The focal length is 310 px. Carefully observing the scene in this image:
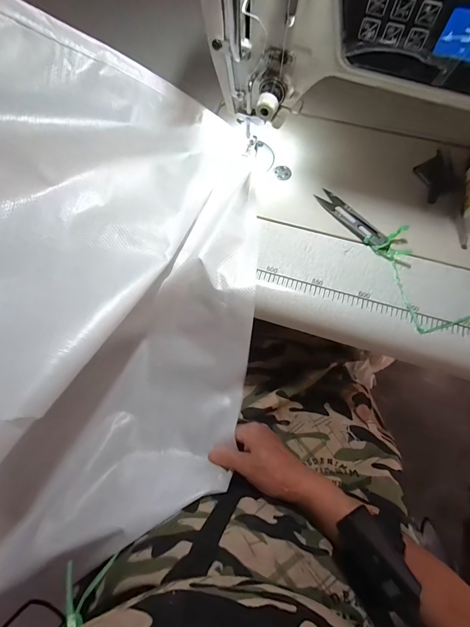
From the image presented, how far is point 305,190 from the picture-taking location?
1.241 ft

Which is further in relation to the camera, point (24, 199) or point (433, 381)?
point (433, 381)

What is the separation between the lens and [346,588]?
0.29 meters

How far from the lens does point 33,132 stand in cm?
27.0

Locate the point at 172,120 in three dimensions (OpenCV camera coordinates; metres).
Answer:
(-0.069, -0.214, 0.349)

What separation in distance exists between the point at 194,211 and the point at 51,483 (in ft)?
1.11

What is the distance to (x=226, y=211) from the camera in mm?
349

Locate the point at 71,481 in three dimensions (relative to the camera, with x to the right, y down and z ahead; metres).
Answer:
(-0.181, 0.186, 0.348)

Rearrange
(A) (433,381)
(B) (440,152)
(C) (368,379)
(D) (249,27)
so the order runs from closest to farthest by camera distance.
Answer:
1. (D) (249,27)
2. (B) (440,152)
3. (C) (368,379)
4. (A) (433,381)

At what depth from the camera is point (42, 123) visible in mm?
268

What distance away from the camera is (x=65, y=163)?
0.995ft

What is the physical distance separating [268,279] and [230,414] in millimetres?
182

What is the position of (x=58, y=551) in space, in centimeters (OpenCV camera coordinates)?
(-17.7, 23.8, 31.4)

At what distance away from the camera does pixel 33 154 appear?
11.05 inches

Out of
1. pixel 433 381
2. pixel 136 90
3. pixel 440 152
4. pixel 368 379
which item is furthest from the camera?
pixel 433 381

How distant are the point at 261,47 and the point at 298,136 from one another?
0.18 metres

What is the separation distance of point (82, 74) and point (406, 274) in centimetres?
38.2

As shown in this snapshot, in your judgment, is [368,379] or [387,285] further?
[368,379]

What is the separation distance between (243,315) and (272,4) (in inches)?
10.05

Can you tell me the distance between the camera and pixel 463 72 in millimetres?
216

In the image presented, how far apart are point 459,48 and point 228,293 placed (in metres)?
0.25

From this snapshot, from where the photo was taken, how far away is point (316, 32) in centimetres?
22.9
